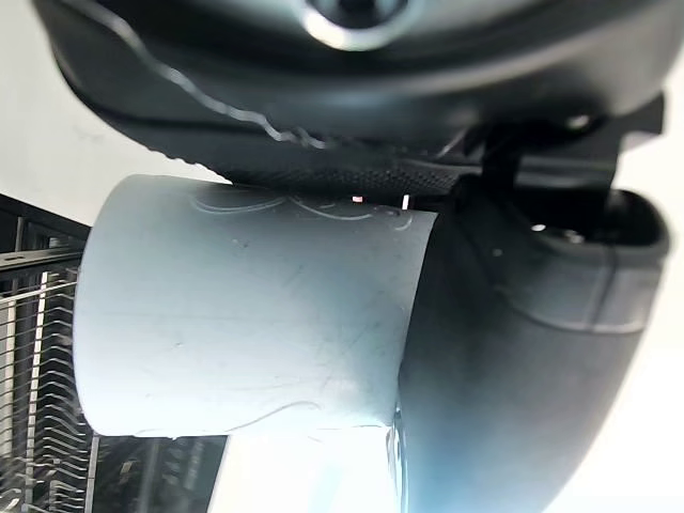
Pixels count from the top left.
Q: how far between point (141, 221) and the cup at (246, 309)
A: About 0.036 m.
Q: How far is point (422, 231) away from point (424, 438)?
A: Somewhere around 0.052 m.
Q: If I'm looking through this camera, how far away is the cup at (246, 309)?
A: Around 0.078 m.
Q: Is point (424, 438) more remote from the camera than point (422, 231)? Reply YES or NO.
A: NO
